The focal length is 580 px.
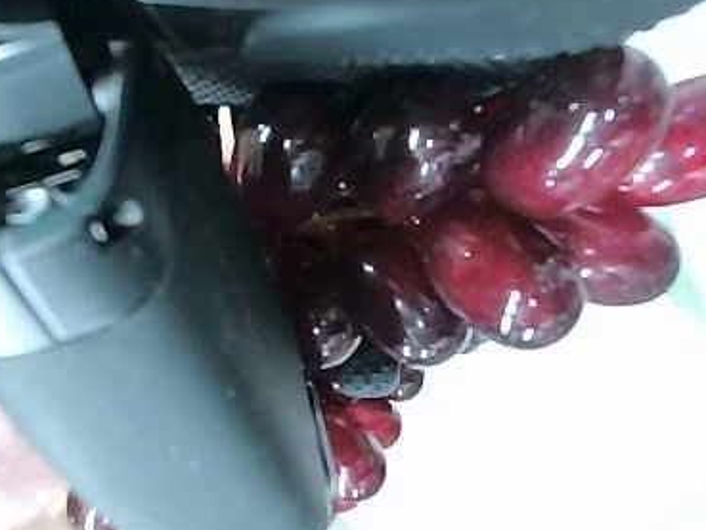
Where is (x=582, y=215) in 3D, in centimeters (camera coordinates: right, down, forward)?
(3.9, -0.9, 10.6)

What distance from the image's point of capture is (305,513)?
92mm

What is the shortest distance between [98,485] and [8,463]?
1.40 inches

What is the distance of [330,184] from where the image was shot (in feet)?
0.32

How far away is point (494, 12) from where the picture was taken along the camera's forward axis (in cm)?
5.9

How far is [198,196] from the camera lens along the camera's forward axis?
0.07 meters

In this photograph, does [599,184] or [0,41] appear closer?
[0,41]

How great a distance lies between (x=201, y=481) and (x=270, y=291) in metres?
0.03

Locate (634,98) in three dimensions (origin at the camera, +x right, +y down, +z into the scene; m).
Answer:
(0.039, -0.023, 0.087)

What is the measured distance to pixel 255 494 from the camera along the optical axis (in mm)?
82

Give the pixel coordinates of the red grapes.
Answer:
(515, 201)

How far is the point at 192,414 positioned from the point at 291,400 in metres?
0.02

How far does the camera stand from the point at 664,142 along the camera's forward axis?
10.1 cm

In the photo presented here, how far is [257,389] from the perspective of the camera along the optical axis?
0.08 meters

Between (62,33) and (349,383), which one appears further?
(349,383)

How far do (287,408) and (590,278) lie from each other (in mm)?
61

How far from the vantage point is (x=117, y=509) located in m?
0.07

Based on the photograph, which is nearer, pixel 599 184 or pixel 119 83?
pixel 119 83
